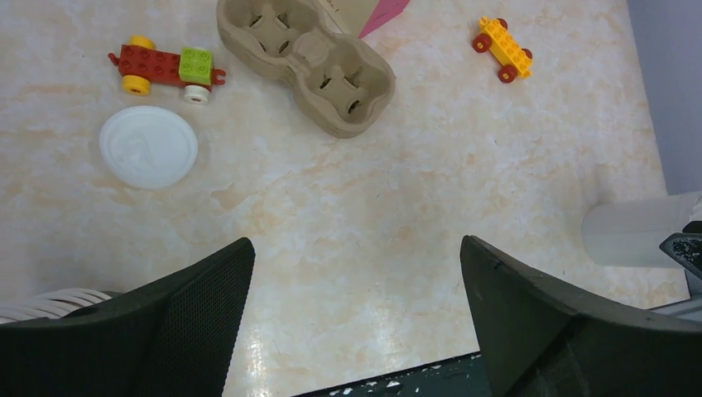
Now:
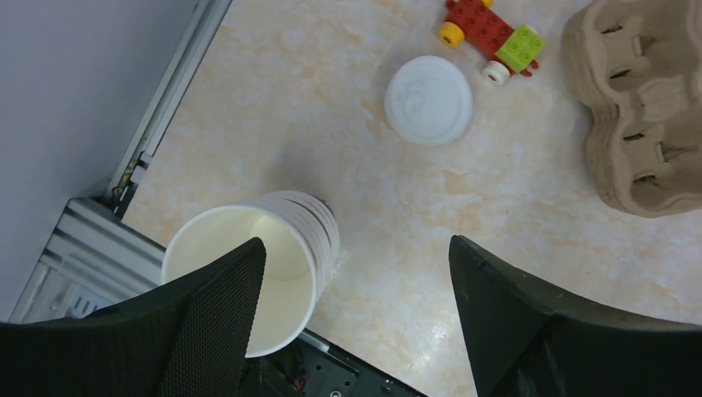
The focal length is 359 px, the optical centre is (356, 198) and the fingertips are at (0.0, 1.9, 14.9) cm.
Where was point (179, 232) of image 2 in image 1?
out of view
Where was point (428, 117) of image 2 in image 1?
[161, 158]
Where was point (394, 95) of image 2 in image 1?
[115, 159]
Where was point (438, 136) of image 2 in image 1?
[181, 168]
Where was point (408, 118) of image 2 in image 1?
[142, 169]
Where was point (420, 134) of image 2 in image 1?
[165, 176]
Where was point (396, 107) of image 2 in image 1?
[124, 167]
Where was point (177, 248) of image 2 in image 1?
out of view
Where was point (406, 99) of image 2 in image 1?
[129, 156]
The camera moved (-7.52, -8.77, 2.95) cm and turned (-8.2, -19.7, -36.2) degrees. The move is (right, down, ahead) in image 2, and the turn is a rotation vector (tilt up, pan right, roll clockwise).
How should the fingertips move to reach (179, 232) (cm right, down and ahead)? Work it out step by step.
In image 1: out of view, so can't triangulate
Estimated depth ≈ 19.6 cm
Right of the camera = (x − centre x) × depth / focal length = (179 − 356) × 19.6 / 359 = -9.7 cm
Down from the camera = (y − centre y) × depth / focal length = (232 − 198) × 19.6 / 359 = 1.9 cm
From the fingertips = (right, down, depth) − fingertips = (-9.7, 1.9, 19.6) − (0.0, 1.9, 14.9) = (-9.7, 0.0, 4.7) cm
Between the fingers? no
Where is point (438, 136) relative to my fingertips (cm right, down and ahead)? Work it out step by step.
In image 1: (181, 168)
Lens distortion: small
Corrected for the turn = (181, 168) rotated by (8.2, 19.7, 36.2) degrees = (368, 65)
Disparity in y = 65 − 136 = -71 px
Pixels from centre = 65 − 198 = -133 px
Depth = (focal length × move down − pixels from centre × move ahead) / disparity = (359 × (-8.77) − (-133) × 2.95) / (-71) = (-3148.43 − (-392.35)) / (-71) = -2756.08 / (-71) = 38.8 cm
Right of the camera = (x − centre x) × depth / focal length = (438 − 356) × 38.8 / 359 = 8.9 cm
Down from the camera = (y − centre y) × depth / focal length = (136 − 198) × 38.8 / 359 = -6.7 cm
From the fingertips = (right, down, depth) − fingertips = (8.9, -6.7, 38.8) − (0.0, 1.9, 14.9) = (8.9, -8.6, 23.9) cm
Between the fingers? no
